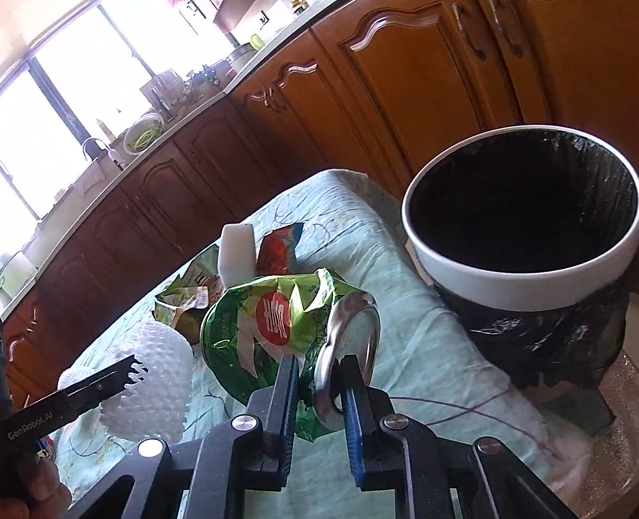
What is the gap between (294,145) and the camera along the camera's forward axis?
128.2 centimetres

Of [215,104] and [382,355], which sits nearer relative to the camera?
[382,355]

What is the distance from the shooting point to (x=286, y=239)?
0.927 ft

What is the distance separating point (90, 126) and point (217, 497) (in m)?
2.388

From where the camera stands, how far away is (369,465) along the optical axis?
0.065 metres

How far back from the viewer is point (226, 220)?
1.574m

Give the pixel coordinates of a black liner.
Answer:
(525,260)

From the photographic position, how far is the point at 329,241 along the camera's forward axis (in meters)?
0.316

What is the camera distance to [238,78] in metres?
1.133

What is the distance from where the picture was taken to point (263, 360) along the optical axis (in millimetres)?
142

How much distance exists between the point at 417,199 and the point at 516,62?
376 mm

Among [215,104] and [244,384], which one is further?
[215,104]

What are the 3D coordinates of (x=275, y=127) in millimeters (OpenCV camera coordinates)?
(-190, -585, 1276)

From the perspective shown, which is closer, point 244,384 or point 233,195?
point 244,384

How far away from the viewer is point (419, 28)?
0.440 meters

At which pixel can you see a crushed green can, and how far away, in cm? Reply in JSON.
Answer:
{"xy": [273, 325], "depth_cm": 14.1}

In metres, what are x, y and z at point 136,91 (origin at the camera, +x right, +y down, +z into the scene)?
(-1.227, -1.175, 1.616)

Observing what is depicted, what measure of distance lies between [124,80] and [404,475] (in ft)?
8.052

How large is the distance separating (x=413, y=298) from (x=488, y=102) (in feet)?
1.576
